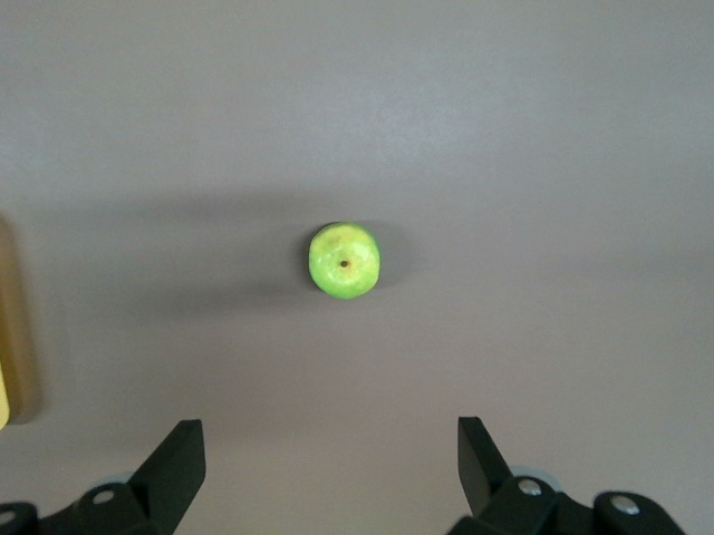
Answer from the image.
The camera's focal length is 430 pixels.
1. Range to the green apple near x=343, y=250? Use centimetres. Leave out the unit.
43.1
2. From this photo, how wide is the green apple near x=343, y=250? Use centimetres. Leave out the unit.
7.1
